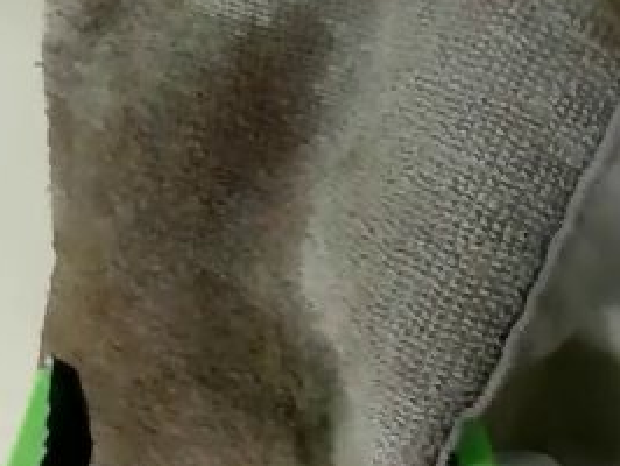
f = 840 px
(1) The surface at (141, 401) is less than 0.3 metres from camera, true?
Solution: Yes
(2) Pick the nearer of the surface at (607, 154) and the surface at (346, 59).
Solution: The surface at (607, 154)
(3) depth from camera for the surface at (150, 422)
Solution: 0.178 metres
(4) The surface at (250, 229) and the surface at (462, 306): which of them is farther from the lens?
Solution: The surface at (250, 229)
